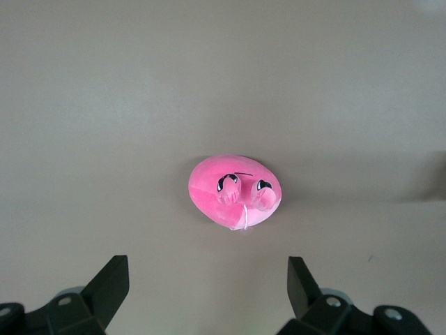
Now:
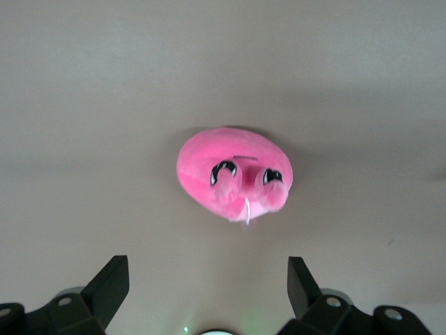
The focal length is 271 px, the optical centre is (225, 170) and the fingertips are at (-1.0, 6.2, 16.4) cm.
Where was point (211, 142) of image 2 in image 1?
[217, 163]
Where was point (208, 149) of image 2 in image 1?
[215, 167]
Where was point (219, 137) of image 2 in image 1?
[224, 159]
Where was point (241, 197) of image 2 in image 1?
[240, 203]
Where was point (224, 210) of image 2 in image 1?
[227, 217]
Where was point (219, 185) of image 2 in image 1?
[224, 189]
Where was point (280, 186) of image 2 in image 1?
[270, 191]
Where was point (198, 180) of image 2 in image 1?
[206, 191]
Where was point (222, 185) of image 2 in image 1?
[227, 188]
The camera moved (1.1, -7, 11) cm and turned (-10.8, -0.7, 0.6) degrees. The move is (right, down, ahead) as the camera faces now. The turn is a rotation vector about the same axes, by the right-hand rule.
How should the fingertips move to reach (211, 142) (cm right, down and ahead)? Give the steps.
In image 1: (217, 163)
Lens distortion: small
Without the rotation = (217, 163) rotated by (10.8, 0.7, -0.6) degrees = (220, 111)
Shift in y = 111 - 142 = -31 px
Pixels from centre = 111 - 170 = -59 px
Depth = (focal length * move down - pixels from centre * move ahead) / shift = (271 * (-7) - (-59) * 11) / (-31) = (-1897 - (-649)) / (-31) = -1248 / (-31) = 40.3 cm
Right of the camera = (x - centre x) * depth / focal length = (211 - 225) * 40.3 / 271 = -2.1 cm
Down from the camera = (y - centre y) * depth / focal length = (142 - 170) * 40.3 / 271 = -4.2 cm
Offset = (right, down, depth) - fingertips = (-2.1, -4.2, 40.3) - (-1.0, 6.2, 16.4) = (-1.1, -10.4, 23.9) cm
Between the fingers? no
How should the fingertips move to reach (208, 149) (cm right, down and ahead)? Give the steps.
In image 1: (215, 167)
Lens distortion: small
Without the rotation = (215, 167) rotated by (10.8, 0.7, -0.6) degrees = (218, 115)
Shift in y = 115 - 149 = -34 px
Pixels from centre = 115 - 170 = -55 px
Depth = (focal length * move down - pixels from centre * move ahead) / shift = (271 * (-7) - (-55) * 11) / (-34) = (-1897 - (-605)) / (-34) = -1292 / (-34) = 38.0 cm
Right of the camera = (x - centre x) * depth / focal length = (208 - 225) * 38.0 / 271 = -2.4 cm
Down from the camera = (y - centre y) * depth / focal length = (149 - 170) * 38.0 / 271 = -2.9 cm
Offset = (right, down, depth) - fingertips = (-2.4, -2.9, 38.0) - (-1.0, 6.2, 16.4) = (-1.4, -9.1, 21.6) cm
Between the fingers? no
